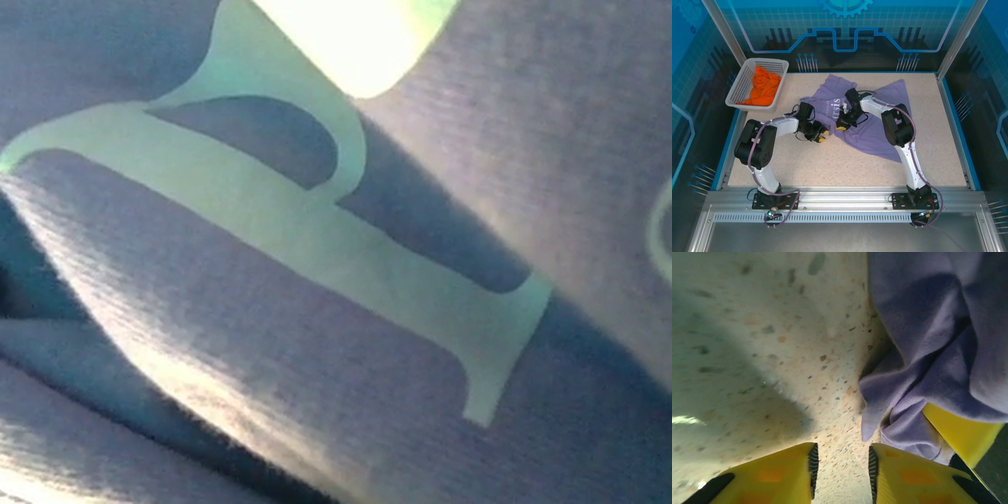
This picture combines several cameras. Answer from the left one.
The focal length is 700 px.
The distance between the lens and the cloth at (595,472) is 5.2 cm.
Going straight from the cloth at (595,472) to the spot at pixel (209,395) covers 3.4 cm.
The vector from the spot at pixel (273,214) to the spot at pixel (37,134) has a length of 2.8 cm.
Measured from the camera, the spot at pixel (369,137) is 7.0 cm away.
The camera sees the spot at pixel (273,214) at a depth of 6.8 cm.
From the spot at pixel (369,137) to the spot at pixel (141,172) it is 2.3 cm.
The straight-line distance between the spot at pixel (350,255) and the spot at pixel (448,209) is 1.0 cm.
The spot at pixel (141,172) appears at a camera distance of 7.3 cm.
